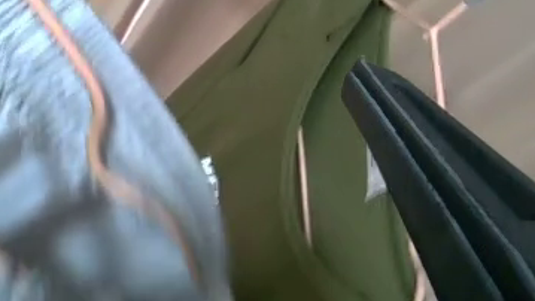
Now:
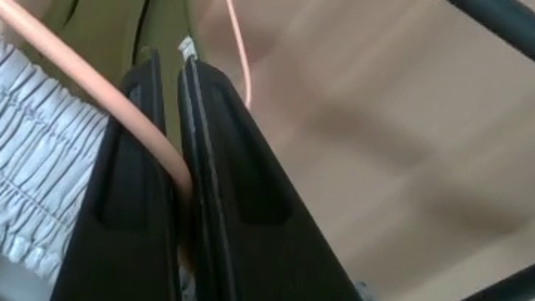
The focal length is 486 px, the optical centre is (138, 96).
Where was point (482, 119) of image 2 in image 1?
out of view
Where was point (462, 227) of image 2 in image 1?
out of view
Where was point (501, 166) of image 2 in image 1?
out of view
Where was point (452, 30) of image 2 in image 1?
out of view
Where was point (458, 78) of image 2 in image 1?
out of view
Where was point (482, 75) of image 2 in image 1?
out of view
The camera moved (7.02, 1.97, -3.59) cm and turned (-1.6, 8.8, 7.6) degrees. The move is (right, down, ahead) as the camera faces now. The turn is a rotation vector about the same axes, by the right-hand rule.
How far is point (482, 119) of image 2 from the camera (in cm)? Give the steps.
Same point in image 1: out of view, so can't triangulate
Depth by eye ≈ 52.1 cm
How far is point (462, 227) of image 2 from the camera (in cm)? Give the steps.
Same point in image 1: out of view, so can't triangulate
Depth by eye ≈ 61.8 cm
